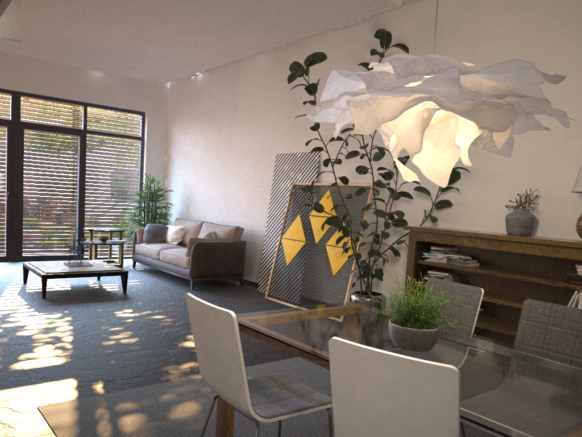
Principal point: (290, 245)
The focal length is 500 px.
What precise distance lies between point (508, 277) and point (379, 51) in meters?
3.09

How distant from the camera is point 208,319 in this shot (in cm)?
206

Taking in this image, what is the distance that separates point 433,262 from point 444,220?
0.56 meters

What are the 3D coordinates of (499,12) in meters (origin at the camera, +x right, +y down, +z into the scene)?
(1.94, -2.17, 4.68)

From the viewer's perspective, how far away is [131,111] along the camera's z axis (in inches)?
385

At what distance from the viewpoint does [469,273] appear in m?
4.91

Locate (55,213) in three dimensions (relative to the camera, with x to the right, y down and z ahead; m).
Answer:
(-4.31, -0.59, 9.20)

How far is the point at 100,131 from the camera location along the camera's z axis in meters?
9.54

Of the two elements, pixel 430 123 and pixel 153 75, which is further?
pixel 153 75

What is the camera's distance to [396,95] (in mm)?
1955

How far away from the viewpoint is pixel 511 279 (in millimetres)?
4583

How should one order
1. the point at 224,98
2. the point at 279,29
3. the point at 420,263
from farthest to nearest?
the point at 224,98, the point at 279,29, the point at 420,263

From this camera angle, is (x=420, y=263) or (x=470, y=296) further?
(x=420, y=263)

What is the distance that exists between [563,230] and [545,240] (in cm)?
47

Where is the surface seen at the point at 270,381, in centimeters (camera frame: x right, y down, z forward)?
(-10, 66, 247)

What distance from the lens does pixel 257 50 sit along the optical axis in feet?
23.2

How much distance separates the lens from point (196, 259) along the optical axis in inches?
281

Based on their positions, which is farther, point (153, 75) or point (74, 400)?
point (153, 75)

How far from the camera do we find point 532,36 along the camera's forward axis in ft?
14.6

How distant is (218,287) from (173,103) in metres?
4.42

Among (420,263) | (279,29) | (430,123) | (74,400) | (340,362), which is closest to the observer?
(340,362)

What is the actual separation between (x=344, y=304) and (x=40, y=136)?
7.79 m

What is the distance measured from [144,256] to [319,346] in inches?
265
